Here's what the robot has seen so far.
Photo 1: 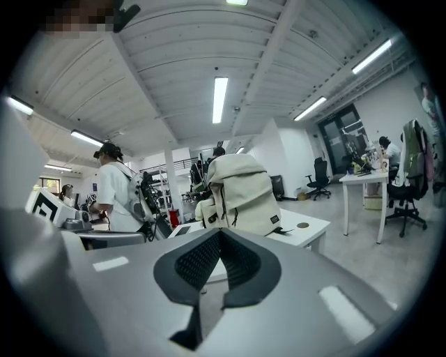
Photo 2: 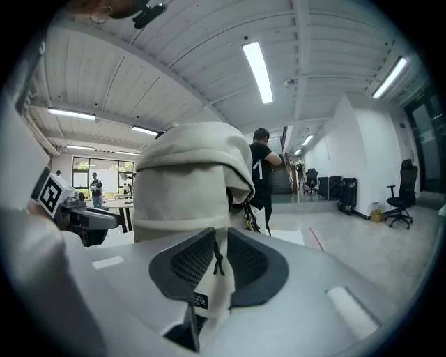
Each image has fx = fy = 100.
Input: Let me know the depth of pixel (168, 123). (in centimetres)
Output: 263 cm
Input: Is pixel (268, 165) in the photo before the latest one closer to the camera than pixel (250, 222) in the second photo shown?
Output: no
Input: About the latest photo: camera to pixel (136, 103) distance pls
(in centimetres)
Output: 164 cm
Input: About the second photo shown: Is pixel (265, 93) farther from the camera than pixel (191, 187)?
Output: yes
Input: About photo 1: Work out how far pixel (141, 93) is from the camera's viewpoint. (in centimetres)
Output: 121 cm
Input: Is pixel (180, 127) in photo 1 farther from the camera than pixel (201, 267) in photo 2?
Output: yes
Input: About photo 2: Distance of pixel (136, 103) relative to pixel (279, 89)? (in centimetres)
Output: 313 cm
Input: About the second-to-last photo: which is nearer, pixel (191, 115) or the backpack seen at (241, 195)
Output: the backpack seen at (241, 195)
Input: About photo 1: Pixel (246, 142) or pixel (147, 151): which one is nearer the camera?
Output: pixel (147, 151)
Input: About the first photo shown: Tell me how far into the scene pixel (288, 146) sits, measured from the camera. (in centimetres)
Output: 297 cm
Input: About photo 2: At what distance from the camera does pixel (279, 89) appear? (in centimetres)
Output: 170 cm
